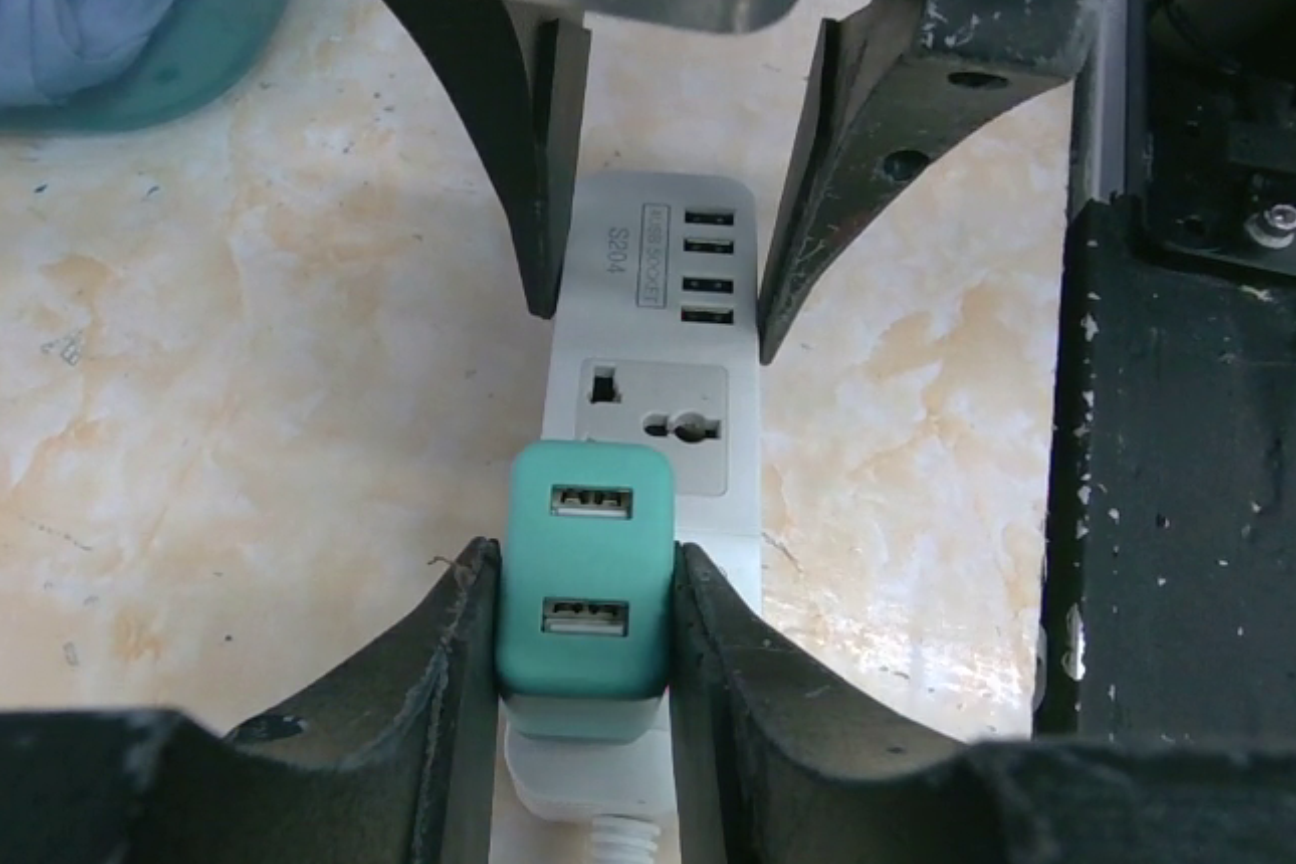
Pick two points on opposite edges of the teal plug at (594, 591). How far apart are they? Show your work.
Real span ~ 2.4 cm
Edge pixels: (500, 585), (667, 596)
Apparent span = sqrt((667 - 500)**2 + (596 - 585)**2) = 167 px
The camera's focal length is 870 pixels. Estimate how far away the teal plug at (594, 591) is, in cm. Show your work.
Depth = focal length * real span / apparent span = 870 * 2.4 / 167 = 12.5 cm
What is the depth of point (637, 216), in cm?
22.2
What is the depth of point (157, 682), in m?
0.200
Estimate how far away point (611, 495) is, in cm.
13.5
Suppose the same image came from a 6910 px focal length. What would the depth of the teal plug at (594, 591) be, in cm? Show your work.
Depth = focal length * real span / apparent span = 6910 * 2.4 / 167 = 99.3 cm
